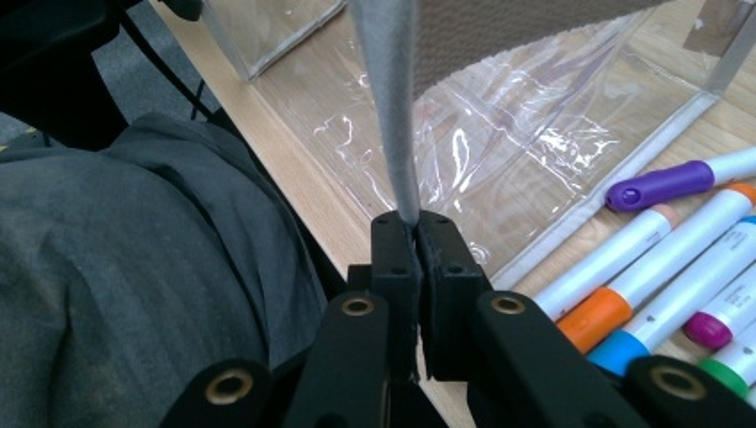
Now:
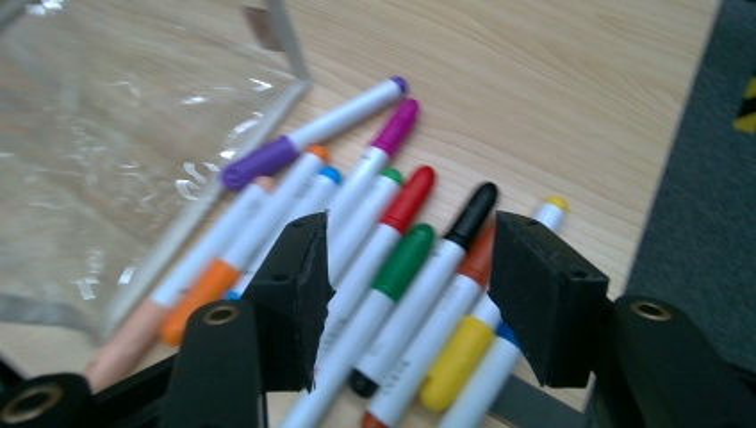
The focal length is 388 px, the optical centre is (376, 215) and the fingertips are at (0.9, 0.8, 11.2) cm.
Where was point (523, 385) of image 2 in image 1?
out of view
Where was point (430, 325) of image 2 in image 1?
out of view
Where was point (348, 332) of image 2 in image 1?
out of view
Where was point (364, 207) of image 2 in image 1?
out of view
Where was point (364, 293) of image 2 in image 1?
out of view
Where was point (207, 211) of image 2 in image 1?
[581, 224]
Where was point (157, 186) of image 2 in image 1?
[533, 180]
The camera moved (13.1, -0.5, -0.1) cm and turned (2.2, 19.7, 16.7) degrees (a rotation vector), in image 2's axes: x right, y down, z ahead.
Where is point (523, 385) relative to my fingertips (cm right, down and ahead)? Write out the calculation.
Match in image 1: out of view, so can't triangulate
Depth ≈ 18.9 cm
Right of the camera = (x − centre x) × depth / focal length = (523 − 376) × 18.9 / 388 = 7.2 cm
Down from the camera = (y − centre y) × depth / focal length = (385 − 215) × 18.9 / 388 = 8.3 cm
Offset = (right, down, depth) − fingertips = (7.2, 8.3, 18.9) − (0.9, 0.8, 11.2) = (6.3, 7.5, 7.7) cm
Would the fingertips close on that exact spot? no
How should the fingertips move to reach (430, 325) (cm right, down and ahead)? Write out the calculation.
Match in image 1: out of view, so can't triangulate
Depth ≈ 19.3 cm
Right of the camera = (x − centre x) × depth / focal length = (430 − 376) × 19.3 / 388 = 2.7 cm
Down from the camera = (y − centre y) × depth / focal length = (325 − 215) × 19.3 / 388 = 5.5 cm
Offset = (right, down, depth) − fingertips = (2.7, 5.5, 19.3) − (0.9, 0.8, 11.2) = (1.8, 4.7, 8.1) cm
Would the fingertips close on that exact spot? no
